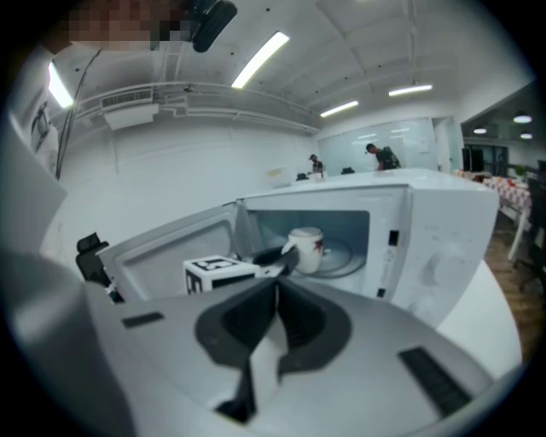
Query: what depth is the surface at [273, 128] at
Result: 3.72 m
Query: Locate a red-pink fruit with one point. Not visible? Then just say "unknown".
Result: unknown
Query: How far away does the surface at [331, 162] sit from the point where this was shot?
Result: 4.95 m
Query: For this image, determine the depth of the white cup. Not visible? Then just say "unknown".
Result: 0.25 m
